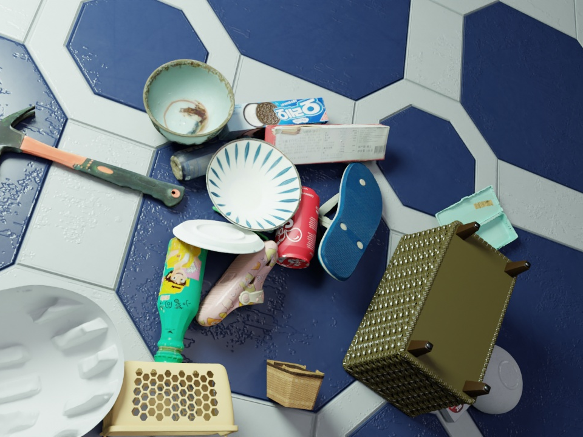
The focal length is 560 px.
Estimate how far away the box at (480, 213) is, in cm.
121.9
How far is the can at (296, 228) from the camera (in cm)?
103.5
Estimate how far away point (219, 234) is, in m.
0.935
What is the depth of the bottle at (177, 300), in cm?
91.5
